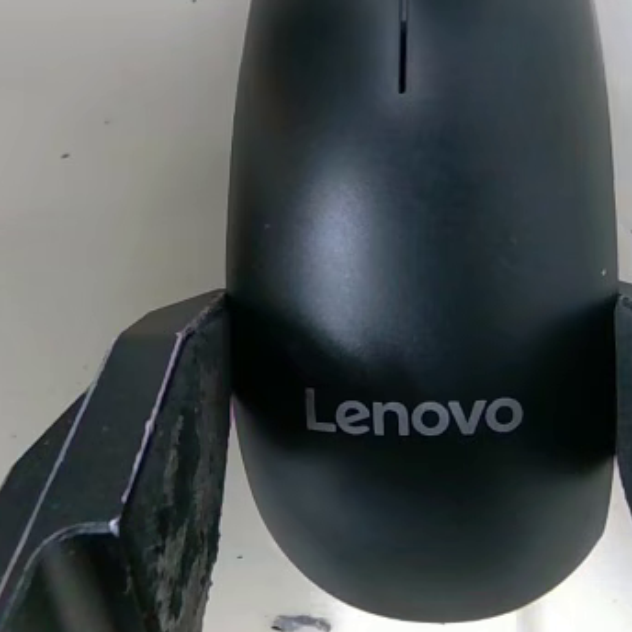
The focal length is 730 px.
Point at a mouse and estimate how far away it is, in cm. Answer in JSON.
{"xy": [423, 239], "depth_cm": 8.6}
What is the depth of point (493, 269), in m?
0.085
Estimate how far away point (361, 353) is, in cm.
8.4
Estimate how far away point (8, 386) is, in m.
0.131
